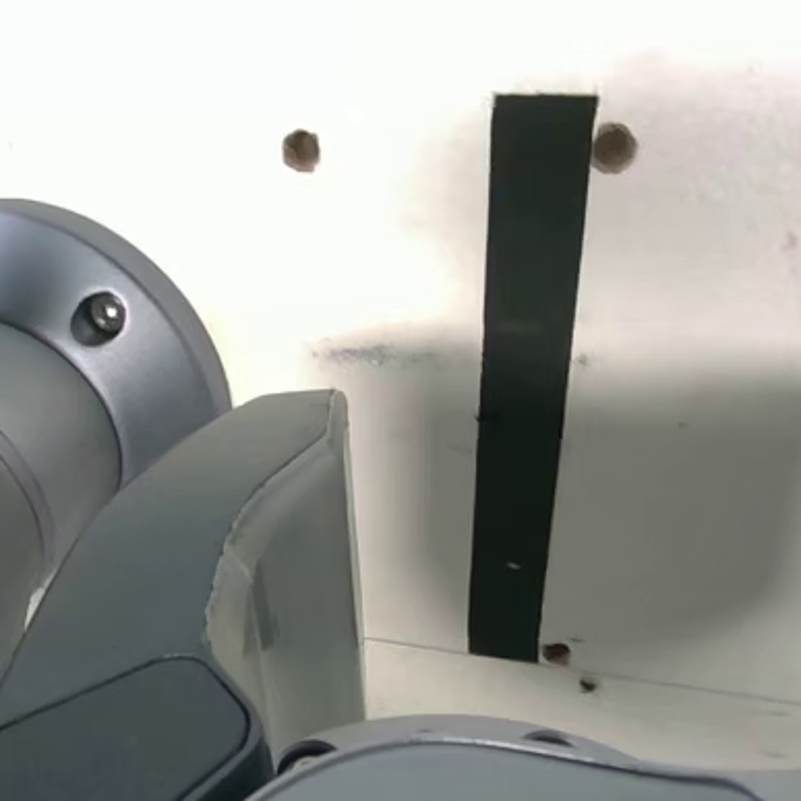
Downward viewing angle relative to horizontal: 62 deg
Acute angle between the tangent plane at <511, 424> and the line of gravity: 90 deg
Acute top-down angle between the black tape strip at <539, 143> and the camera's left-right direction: 89 deg
